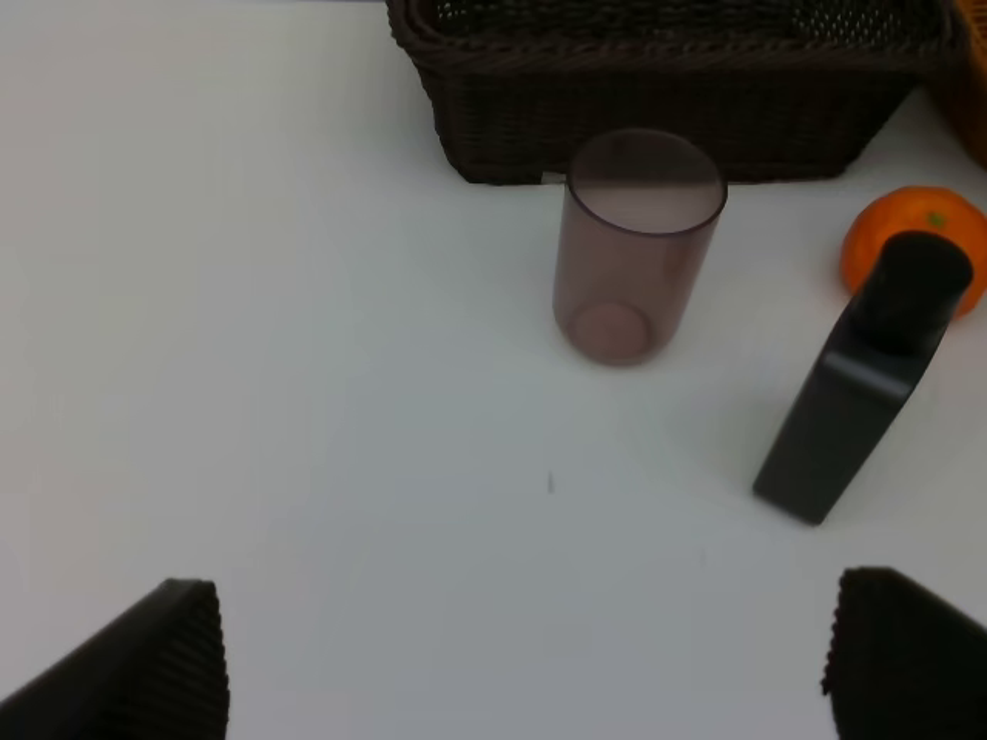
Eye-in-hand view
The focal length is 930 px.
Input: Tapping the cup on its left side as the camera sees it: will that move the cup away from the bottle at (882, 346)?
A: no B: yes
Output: A: no
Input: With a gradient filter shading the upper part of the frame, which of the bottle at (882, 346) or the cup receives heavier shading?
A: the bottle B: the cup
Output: B: the cup
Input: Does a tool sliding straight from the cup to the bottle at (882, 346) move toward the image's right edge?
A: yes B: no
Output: A: yes
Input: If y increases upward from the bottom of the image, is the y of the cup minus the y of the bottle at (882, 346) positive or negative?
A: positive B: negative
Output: A: positive
